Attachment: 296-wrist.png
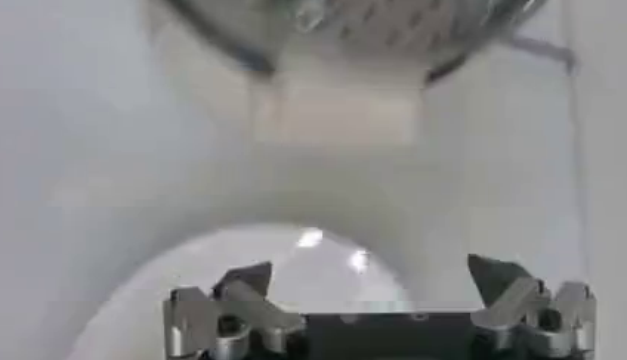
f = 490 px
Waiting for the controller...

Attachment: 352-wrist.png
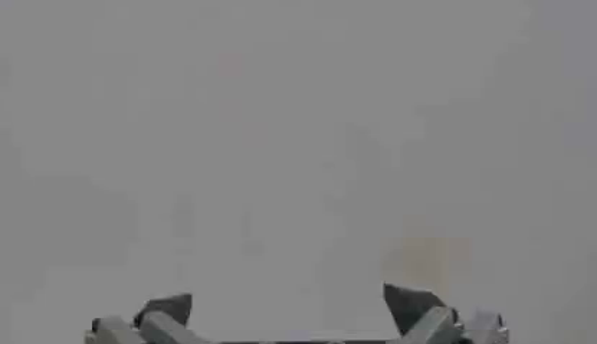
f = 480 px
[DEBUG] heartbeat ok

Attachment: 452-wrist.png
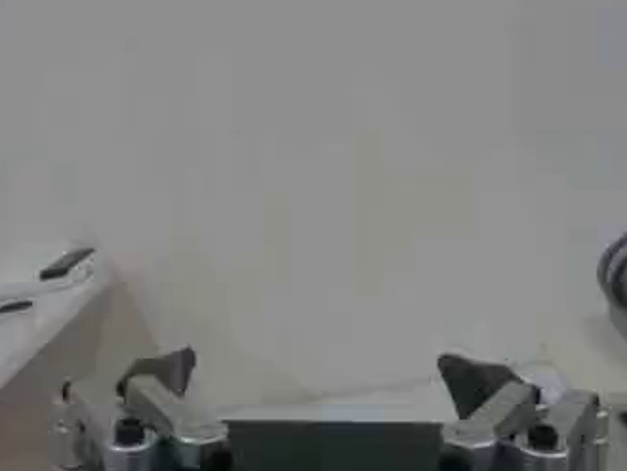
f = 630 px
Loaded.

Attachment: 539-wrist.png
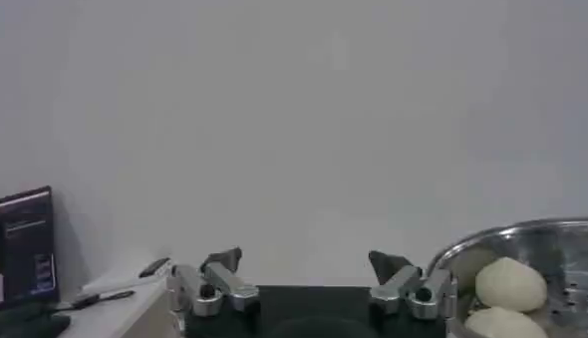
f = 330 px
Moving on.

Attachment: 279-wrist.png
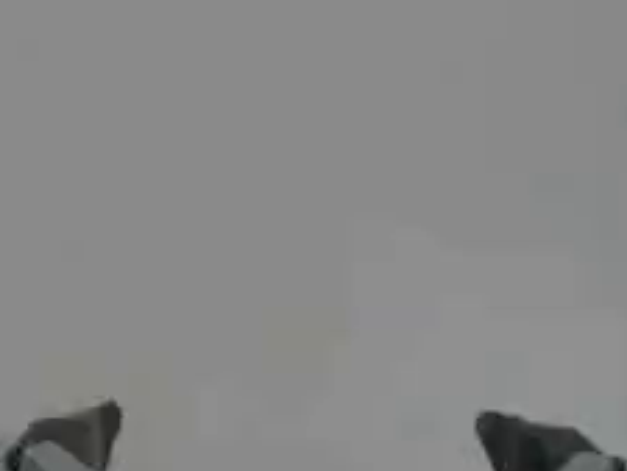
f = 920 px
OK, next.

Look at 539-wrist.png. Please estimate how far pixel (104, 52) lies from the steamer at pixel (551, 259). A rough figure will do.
Roughly 89 centimeters.
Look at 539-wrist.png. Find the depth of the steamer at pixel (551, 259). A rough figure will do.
42 centimeters.
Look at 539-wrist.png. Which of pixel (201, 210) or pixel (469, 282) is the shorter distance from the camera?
The closer one is pixel (469, 282).
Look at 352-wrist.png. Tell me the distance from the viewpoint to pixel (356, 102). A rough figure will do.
62 centimeters, roughly.
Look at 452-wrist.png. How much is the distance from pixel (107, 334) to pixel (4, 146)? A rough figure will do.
Looks like 26 centimeters.
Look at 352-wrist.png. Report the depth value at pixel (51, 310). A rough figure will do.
About 60 centimeters.
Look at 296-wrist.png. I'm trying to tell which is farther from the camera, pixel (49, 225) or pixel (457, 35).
Pixel (49, 225).
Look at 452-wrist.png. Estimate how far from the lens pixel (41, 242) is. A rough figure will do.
Approximately 75 centimeters.
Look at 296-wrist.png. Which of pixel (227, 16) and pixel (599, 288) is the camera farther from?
It would be pixel (599, 288).
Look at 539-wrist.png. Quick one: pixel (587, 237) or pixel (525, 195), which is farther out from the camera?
pixel (525, 195)
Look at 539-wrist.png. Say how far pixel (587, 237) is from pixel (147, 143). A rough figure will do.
77 centimeters or so.
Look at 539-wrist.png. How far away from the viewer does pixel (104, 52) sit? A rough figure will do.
72 centimeters from the camera.
